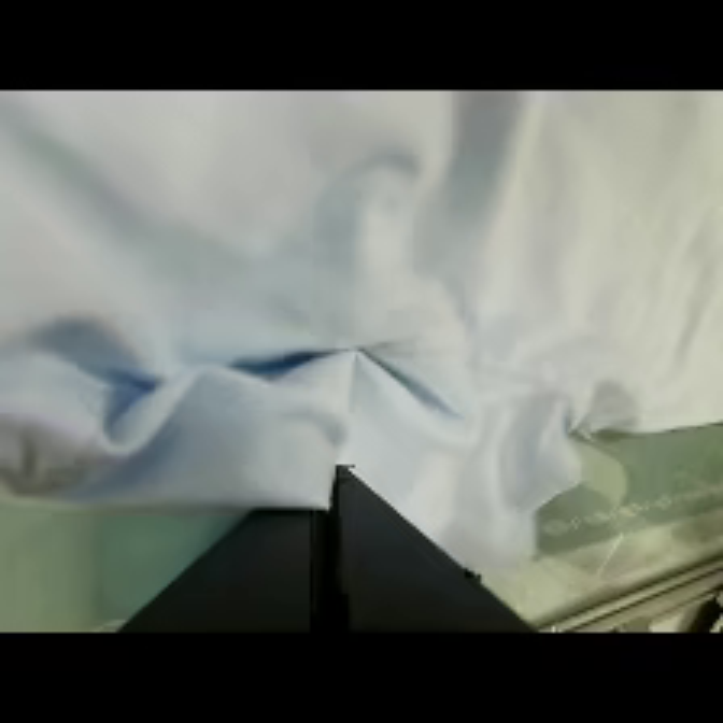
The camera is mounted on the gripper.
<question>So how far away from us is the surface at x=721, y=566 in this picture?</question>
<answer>56.6 cm.</answer>
